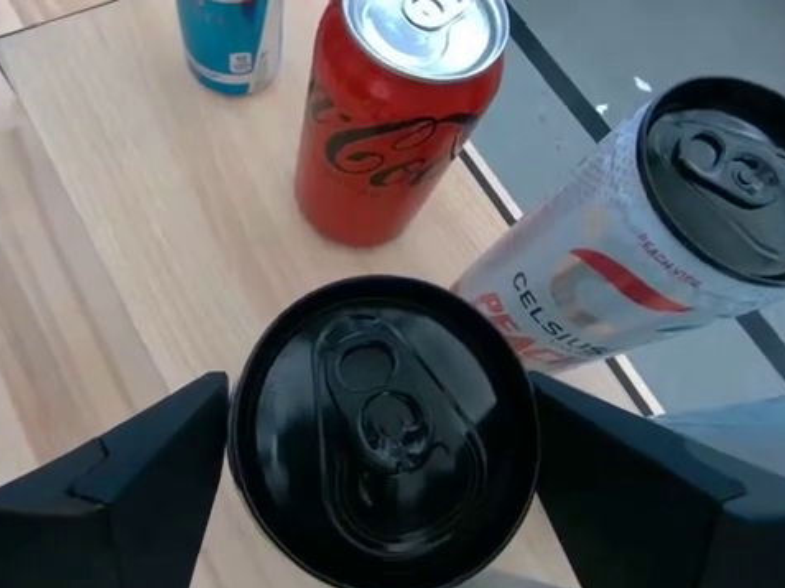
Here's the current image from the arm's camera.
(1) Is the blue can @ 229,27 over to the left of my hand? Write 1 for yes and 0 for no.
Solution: 1
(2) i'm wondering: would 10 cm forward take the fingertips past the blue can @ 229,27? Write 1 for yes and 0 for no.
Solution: 0
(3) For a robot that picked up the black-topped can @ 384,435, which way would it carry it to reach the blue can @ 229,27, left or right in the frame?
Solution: left
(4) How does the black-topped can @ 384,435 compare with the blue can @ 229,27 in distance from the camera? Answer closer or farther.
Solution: closer
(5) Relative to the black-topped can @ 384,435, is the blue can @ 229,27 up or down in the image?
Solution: up
